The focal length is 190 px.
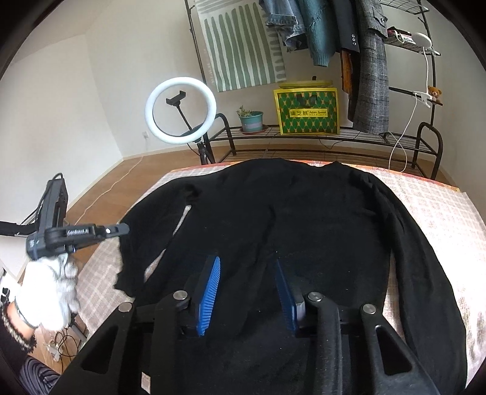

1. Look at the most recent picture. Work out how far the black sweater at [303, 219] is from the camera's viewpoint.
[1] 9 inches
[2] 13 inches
2
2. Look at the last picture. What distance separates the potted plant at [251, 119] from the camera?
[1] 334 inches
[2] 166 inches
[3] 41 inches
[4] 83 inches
3
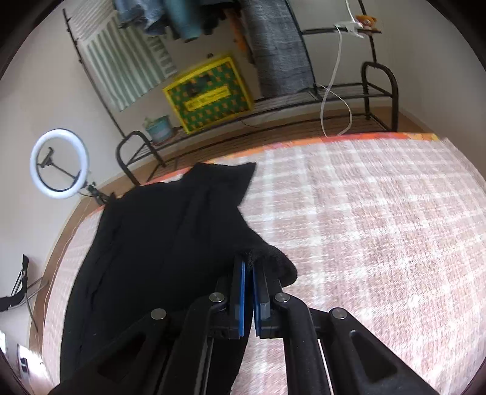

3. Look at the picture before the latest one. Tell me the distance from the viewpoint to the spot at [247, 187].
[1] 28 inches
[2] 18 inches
2
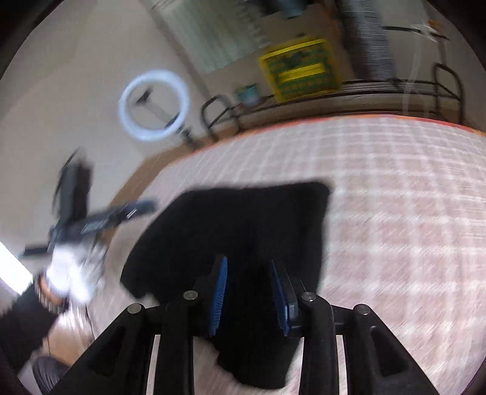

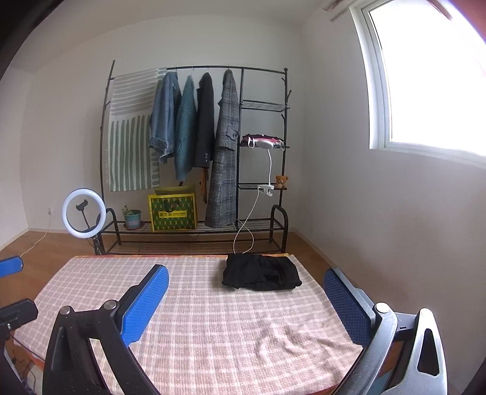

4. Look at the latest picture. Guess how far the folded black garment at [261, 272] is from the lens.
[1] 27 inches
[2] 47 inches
1
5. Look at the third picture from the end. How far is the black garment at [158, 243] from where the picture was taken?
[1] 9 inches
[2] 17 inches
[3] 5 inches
1
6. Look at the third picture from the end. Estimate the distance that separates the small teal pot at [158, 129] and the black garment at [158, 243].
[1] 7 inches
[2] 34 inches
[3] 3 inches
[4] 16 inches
2
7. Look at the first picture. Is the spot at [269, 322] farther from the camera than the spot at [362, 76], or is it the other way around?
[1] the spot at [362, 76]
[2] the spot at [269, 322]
1
